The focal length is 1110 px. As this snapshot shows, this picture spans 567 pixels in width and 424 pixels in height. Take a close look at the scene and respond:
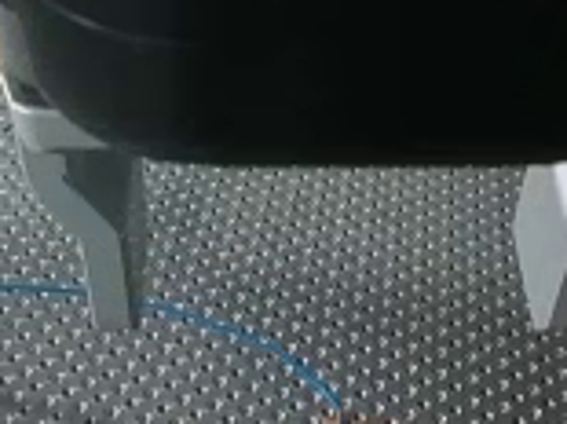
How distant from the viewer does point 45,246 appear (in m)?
0.780

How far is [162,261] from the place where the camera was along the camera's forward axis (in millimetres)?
784

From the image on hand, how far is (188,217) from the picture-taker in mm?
823

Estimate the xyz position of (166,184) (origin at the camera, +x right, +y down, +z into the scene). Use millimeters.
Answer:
(-90, -21, 852)

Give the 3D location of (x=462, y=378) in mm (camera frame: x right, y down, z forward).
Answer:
(117, 109, 726)

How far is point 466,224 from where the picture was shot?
85.5cm

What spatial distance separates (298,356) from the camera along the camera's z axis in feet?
2.382

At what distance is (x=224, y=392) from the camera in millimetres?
694

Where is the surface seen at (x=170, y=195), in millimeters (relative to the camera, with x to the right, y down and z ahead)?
(-86, -13, 842)

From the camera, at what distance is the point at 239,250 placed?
80.3 cm

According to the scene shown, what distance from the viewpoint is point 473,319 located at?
772mm

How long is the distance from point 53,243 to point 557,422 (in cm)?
36.3

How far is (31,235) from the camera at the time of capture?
0.787 meters
